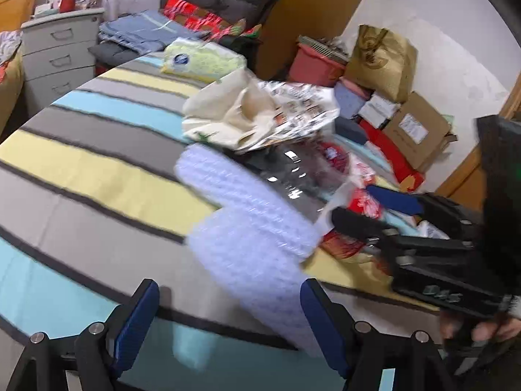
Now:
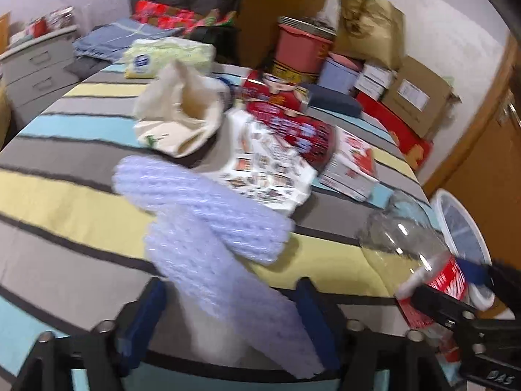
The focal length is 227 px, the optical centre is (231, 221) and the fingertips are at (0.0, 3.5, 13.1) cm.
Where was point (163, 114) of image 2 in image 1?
[215, 115]
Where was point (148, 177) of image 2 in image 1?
[209, 167]
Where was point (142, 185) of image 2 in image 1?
[203, 175]
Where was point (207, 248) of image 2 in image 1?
[252, 248]
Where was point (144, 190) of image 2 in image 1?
[204, 180]
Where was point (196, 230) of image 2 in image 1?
[246, 229]
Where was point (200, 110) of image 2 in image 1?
[254, 115]
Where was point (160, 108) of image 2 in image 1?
[213, 108]
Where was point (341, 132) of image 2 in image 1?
[353, 157]
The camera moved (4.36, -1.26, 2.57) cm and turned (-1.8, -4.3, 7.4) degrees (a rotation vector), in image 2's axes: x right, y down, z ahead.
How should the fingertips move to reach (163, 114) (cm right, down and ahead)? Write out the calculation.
In image 1: (215, 115)
Lens distortion: too large to triangulate
Depth ≈ 16.0 cm
Right of the camera ≈ -5.4 cm
Down from the camera ≈ -8.4 cm
From the fingertips = (right, down, depth) − fingertips = (-5.4, -8.4, 16.0) − (0.0, 3.5, 13.1) = (-5.4, -11.9, 2.9) cm
Between the fingers? no
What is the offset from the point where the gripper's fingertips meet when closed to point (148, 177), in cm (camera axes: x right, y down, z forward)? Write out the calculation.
In image 1: (209, 167)
Lens distortion: small
With the camera's turn undone = (209, 167) rotated by (1.8, 4.3, -7.4) degrees = (219, 162)
Parallax in x = 219 − 148 = 71 px
Pixels from centre = 219 − 231 = -12 px
Depth = (focal length × move right − pixels from centre × move ahead) ÷ parallax = (227 × 4.36 − (-12) × 2.57) ÷ 71 = (989.72 − (-30.84)) ÷ 71 = 1020.56 ÷ 71 = 14.4 cm
Right of the camera ≈ -5.6 cm
Down from the camera ≈ -3.0 cm
From the fingertips = (right, down, depth) − fingertips = (-5.6, -3.0, 14.4) − (0.0, 3.5, 13.1) = (-5.6, -6.5, 1.3) cm
Between the fingers? no
